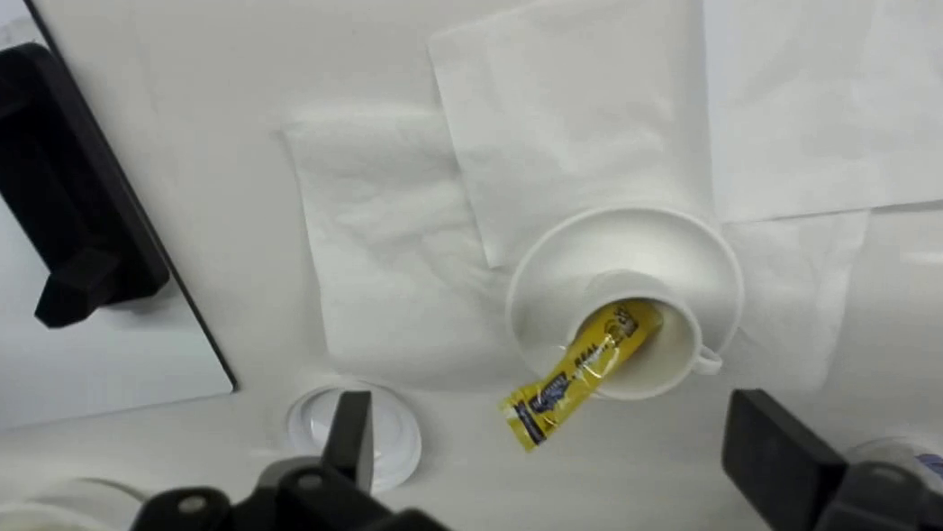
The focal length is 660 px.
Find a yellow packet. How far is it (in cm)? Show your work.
Pixel: (568, 384)
Edges: (513, 432), (649, 300)
Span in the image = √((649 − 513)² + (432 − 300)²) = 190 px
Actual span ≈ 9.4 cm
Depth = focal length × actual span ÷ span in the image = 660 × 9.4 ÷ 190 = 32.7 cm
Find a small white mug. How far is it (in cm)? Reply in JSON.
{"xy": [663, 365], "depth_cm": 33.3}
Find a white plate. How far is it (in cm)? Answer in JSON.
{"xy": [657, 239], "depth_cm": 33.9}
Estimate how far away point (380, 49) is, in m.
0.306
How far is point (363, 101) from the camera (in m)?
0.321
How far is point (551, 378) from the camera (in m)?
0.324
